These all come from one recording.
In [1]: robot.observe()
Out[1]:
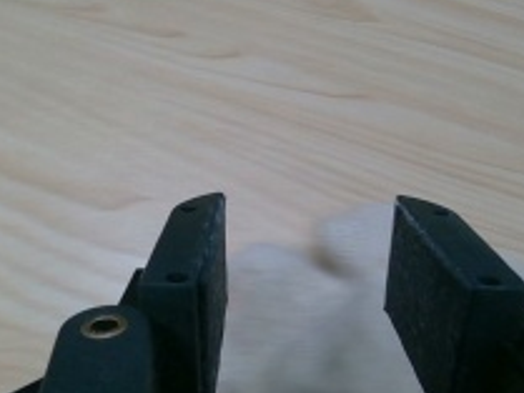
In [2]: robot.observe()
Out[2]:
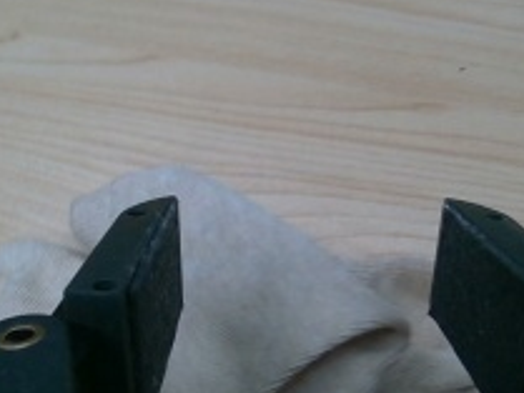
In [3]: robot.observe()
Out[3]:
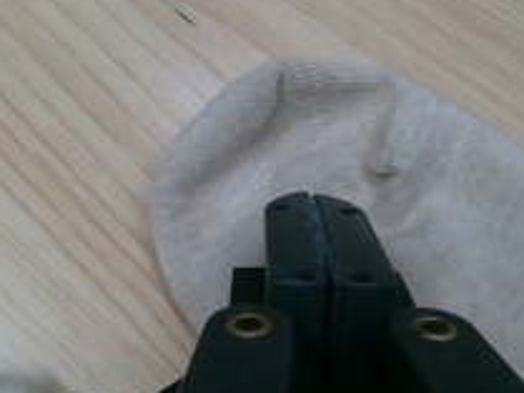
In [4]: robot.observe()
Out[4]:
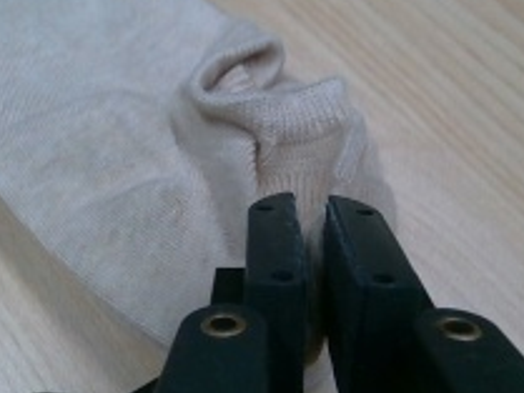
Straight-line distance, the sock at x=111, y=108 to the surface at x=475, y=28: 5.0 inches.
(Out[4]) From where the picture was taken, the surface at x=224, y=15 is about 6.6 inches away.
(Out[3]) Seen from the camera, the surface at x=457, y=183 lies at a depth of 4.8 inches.
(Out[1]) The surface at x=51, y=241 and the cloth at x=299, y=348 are 3.7 inches apart.
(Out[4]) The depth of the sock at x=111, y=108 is 5.5 inches.
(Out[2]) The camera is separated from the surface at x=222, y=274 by 5.8 inches.
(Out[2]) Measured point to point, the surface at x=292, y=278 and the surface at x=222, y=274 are 0.8 inches apart.
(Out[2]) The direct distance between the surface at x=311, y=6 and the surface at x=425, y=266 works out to 5.5 inches.
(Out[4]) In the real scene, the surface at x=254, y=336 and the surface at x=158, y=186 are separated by 2.4 inches, point to point.
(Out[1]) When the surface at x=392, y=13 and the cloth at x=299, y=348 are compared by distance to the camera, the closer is the cloth at x=299, y=348.
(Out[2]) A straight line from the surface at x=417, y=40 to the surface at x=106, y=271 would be 7.4 inches long.
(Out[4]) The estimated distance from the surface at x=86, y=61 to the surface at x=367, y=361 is 4.6 inches.
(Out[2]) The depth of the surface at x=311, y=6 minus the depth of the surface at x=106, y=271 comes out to 6.5 inches.
